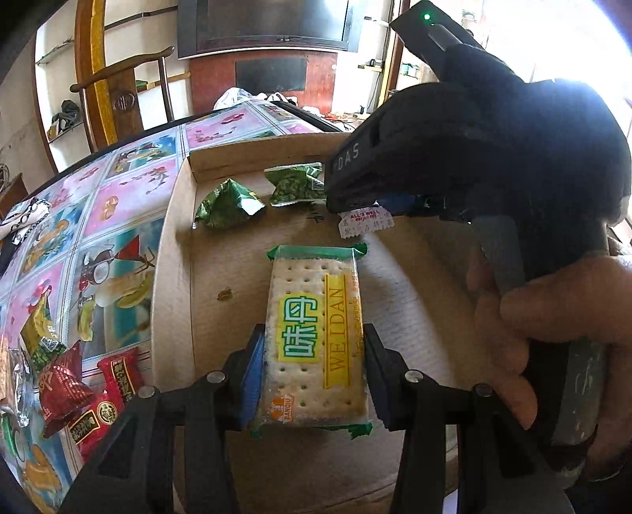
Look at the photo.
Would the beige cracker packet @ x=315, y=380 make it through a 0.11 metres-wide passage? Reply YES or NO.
YES.
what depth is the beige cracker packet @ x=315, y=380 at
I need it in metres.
0.093
